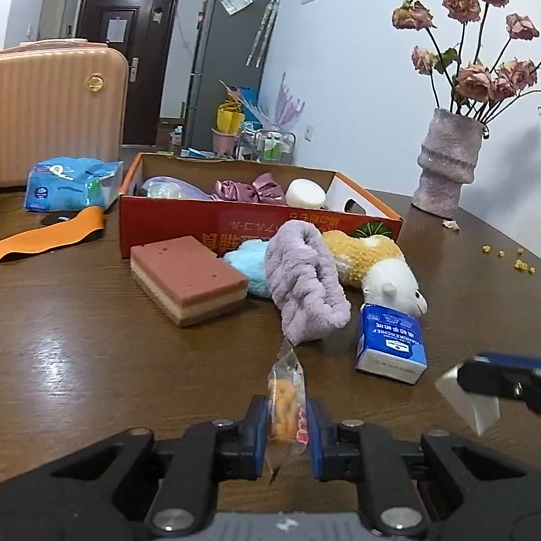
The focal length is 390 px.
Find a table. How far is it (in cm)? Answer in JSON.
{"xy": [30, 359], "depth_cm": 24.2}
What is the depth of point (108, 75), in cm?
47.3
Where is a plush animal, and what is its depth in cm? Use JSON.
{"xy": [382, 273], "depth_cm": 37.5}
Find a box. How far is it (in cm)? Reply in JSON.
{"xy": [260, 223], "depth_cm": 40.5}
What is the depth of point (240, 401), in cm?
26.0
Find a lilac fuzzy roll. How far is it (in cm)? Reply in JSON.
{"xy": [307, 280], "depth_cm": 30.0}
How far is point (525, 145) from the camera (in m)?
0.772
